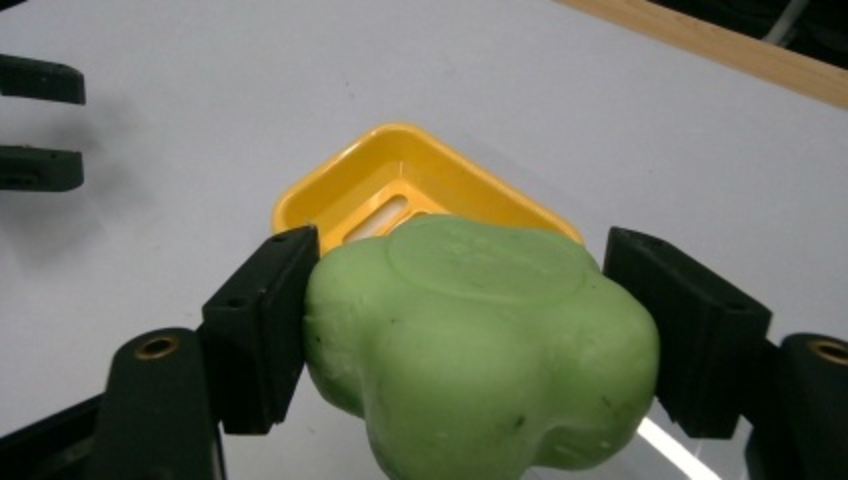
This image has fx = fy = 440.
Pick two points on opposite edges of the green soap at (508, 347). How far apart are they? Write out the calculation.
Physical size ~ 6.1 cm
Edges: (304, 347), (658, 347)
Size in pixels = 658 - 304 = 354 px
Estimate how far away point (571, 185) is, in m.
0.246
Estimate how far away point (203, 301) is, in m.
0.219
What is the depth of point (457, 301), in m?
0.069
